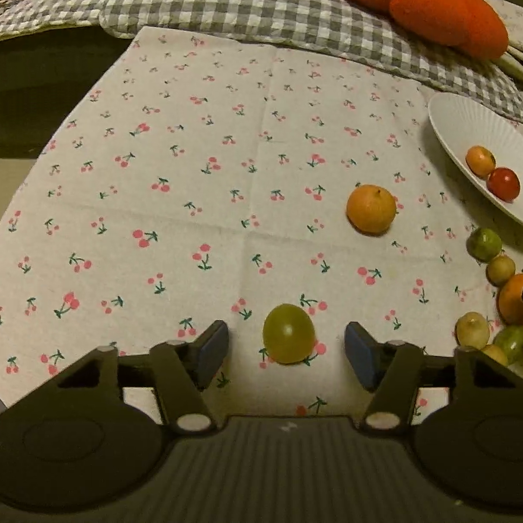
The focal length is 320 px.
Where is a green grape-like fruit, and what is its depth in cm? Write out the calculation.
Pixel: (288, 339)
Edge pixels: (262, 334), (315, 334)
Apparent span = 315 - 262 = 53 px
Actual span ~ 2.7 cm
Distance = focal length * actual span / apparent span = 320 * 2.7 / 53 = 16.3 cm
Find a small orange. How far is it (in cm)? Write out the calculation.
Pixel: (371, 209)
Edge pixels: (347, 200), (393, 219)
Apparent span = sqrt((393 - 347)**2 + (219 - 200)**2) = 50 px
Actual span ~ 3.7 cm
Distance = focal length * actual span / apparent span = 320 * 3.7 / 50 = 23.7 cm
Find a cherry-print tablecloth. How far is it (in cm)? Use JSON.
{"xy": [205, 143], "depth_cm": 24.5}
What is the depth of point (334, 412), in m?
0.164
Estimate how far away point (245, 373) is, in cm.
16.6
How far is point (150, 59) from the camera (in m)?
0.303
